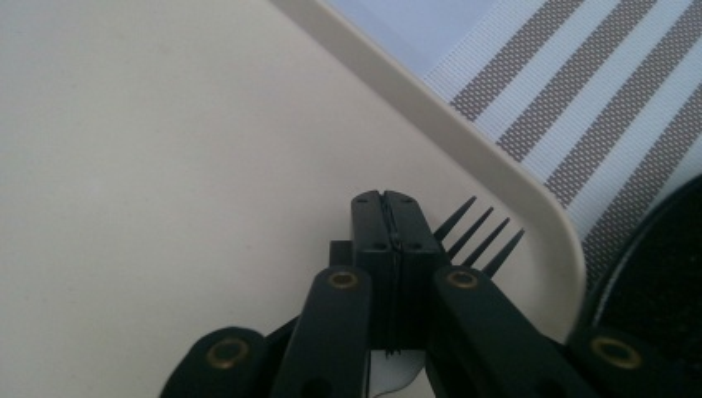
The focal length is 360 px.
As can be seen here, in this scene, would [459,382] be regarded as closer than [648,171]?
Yes

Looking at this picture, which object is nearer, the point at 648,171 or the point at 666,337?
the point at 666,337

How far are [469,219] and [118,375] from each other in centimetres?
12.0

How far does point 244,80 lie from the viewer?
0.431 feet

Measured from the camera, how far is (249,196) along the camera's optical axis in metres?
0.12

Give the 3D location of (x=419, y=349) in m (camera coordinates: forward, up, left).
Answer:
(0.077, -0.032, -0.015)

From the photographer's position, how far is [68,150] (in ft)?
0.40

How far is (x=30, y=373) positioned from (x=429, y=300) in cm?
11.7

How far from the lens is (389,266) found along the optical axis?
0.08m

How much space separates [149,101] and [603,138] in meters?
0.17

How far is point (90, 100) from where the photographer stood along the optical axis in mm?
126

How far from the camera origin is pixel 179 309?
111 millimetres

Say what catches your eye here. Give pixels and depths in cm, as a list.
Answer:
- black fork [487, 241]: 12.1 cm

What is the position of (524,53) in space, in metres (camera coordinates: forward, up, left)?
(0.145, 0.059, -0.070)

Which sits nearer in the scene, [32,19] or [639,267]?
[639,267]

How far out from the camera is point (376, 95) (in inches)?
5.21

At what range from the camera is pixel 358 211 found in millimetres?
93

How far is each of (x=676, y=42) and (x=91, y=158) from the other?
0.764 ft
